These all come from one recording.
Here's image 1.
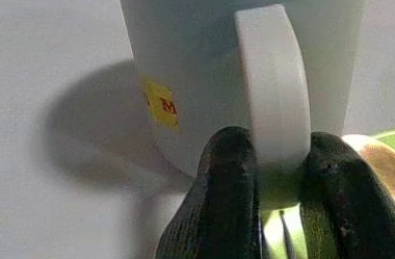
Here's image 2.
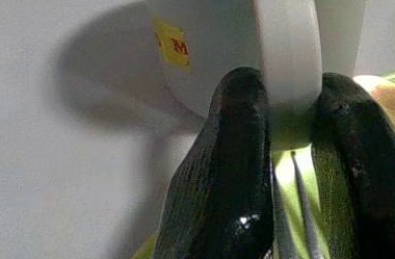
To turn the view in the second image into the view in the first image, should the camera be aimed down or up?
Up
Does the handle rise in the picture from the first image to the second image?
Yes
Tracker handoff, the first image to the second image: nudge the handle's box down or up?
Up
